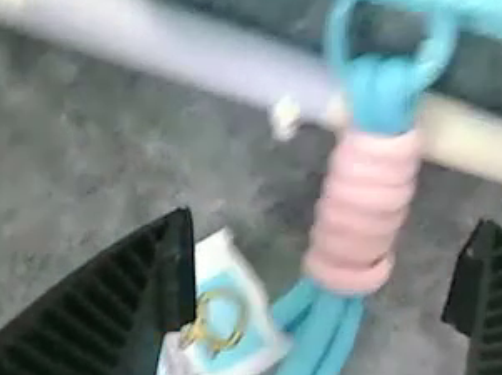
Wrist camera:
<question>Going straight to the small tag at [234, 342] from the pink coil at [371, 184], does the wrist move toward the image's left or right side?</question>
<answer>Left</answer>
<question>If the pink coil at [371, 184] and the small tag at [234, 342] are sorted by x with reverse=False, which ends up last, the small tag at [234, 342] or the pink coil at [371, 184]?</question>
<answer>The pink coil</answer>
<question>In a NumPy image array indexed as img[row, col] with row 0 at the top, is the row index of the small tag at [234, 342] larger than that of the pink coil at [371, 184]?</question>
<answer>Yes</answer>
